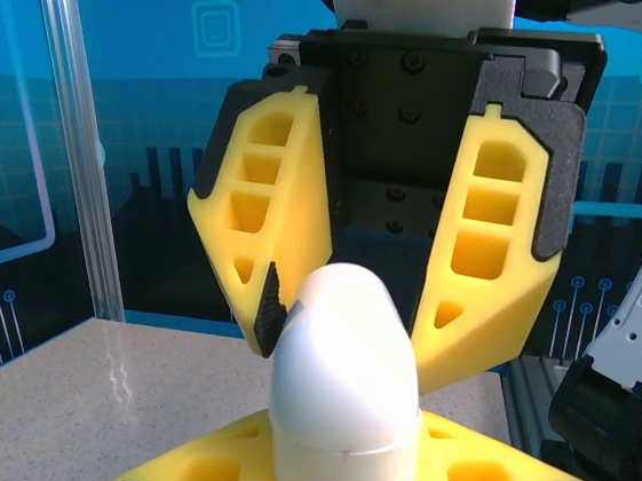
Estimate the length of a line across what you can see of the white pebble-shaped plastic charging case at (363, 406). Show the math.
Real size ≈ 2.0 cm
Edges: (269, 406), (419, 406)
Size in pixels = 419 - 269 = 150 px
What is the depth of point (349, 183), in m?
0.155
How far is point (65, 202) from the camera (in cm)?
75.4
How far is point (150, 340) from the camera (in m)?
0.725
